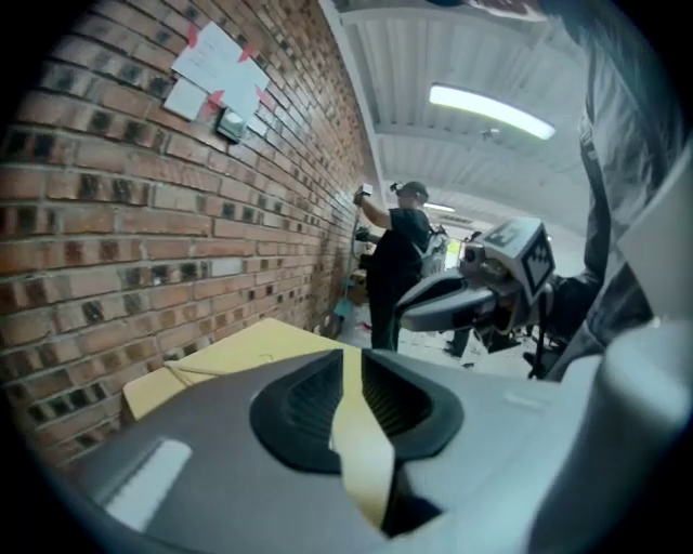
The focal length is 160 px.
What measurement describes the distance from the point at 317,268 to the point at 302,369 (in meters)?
1.04

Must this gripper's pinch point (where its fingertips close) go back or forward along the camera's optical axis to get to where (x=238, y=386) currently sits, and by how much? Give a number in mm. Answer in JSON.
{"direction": "back", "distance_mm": 57}

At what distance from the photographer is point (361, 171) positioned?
1606 mm

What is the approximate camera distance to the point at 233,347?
43.7cm

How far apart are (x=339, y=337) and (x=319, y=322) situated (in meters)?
0.72

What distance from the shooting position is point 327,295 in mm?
1399

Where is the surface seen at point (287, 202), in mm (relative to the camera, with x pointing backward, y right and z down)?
(-665, -268, -302)

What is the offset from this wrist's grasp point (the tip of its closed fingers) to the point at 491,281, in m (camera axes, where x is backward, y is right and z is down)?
(-0.028, 0.141, -0.042)

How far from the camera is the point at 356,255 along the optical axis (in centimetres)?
205.7

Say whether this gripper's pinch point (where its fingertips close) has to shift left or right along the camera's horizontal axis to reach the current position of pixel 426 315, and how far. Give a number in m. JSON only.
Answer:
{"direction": "right", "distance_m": 0.070}

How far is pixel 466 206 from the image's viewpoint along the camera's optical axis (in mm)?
3565

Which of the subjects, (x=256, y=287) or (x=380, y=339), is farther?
(x=380, y=339)

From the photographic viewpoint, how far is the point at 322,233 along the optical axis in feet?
3.48

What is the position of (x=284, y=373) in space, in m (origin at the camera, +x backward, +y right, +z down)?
(-0.069, -0.031, 0.051)

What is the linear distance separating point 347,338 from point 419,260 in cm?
137.6

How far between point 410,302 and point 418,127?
2558mm

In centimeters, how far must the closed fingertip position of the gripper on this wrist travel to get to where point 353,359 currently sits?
47.7

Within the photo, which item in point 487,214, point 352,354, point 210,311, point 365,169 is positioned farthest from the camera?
point 487,214

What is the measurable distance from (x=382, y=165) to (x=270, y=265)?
3.30 m

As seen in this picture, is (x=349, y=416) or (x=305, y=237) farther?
(x=305, y=237)

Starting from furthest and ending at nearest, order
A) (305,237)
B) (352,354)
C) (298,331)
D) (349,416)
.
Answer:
(305,237), (298,331), (352,354), (349,416)

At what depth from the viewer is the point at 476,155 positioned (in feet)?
5.97

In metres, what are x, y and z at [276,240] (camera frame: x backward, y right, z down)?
(-0.659, -0.306, -0.130)

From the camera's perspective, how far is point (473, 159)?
1.95m

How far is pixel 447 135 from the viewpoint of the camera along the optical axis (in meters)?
1.56

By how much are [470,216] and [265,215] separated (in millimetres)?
4952

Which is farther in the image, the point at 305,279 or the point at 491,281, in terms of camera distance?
the point at 305,279
